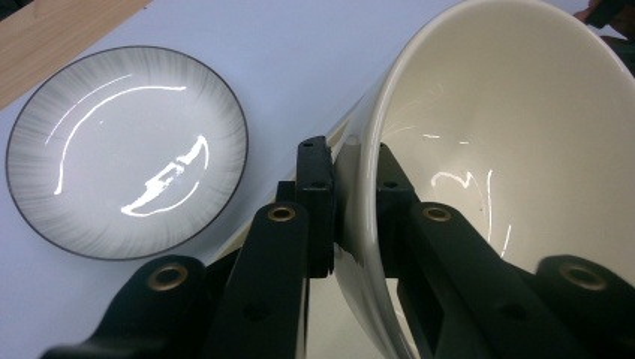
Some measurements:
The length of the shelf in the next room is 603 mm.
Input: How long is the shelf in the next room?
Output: 603 mm.
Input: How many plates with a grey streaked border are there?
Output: Just one.
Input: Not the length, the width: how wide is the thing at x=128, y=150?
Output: 18.0 cm
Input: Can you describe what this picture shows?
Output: A black gripper is holding the rim of a shiny cream-coloured bowl, with a grey-edged plate lying on a pale surface to the left.
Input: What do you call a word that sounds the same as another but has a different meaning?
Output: Such a word is called a homophone.
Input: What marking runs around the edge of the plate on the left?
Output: The plate has a thin dark line along its rim, with grey streaks just inside it.
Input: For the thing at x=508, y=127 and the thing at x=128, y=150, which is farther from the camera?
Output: the thing at x=128, y=150
